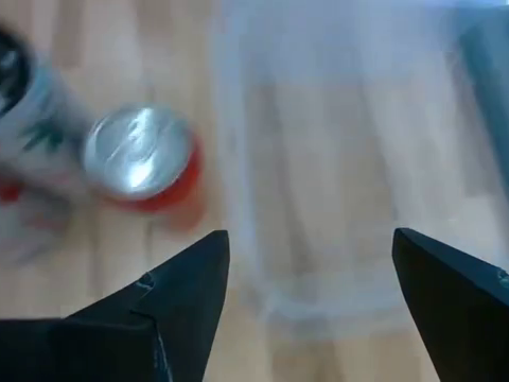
Q: Lateral shift needed to align the end effector with the silver can near (10, 219)? (in inches) Roughly is fine.
A: Left by 7 in
Q: How far ahead along the tool axis is the silver can near (10, 219) from the TCP? (in inches) Roughly is fine.
A: 4 in
